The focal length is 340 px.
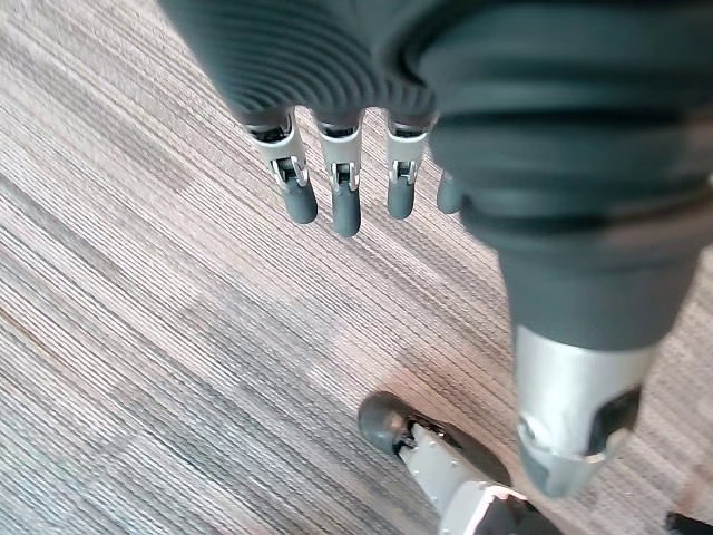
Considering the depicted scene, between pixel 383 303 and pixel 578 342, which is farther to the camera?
pixel 383 303

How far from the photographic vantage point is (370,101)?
8.0cm

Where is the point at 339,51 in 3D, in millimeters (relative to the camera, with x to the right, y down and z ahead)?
(-5, -44, 65)

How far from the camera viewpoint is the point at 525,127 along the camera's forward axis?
0.05 metres

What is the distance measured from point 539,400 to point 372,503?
467 mm

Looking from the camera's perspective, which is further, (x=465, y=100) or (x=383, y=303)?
(x=383, y=303)

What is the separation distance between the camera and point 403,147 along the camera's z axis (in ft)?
0.47

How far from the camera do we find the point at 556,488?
0.259 feet

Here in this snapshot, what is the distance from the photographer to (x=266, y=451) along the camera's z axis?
0.45 metres

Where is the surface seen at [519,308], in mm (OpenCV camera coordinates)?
(31, 6, 68)

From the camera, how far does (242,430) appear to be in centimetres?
44.8

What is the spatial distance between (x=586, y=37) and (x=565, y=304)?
4.0 cm

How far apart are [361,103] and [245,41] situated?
0.03 metres

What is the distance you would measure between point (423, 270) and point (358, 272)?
100mm

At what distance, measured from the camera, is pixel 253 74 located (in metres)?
0.07

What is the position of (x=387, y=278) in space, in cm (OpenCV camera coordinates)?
(3.1, -0.2, 49.8)

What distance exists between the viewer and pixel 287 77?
7.5 cm

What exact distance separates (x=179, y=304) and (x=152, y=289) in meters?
0.04

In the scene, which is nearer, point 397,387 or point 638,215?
point 638,215

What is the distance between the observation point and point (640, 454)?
477 mm

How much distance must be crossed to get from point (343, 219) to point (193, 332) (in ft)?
1.27
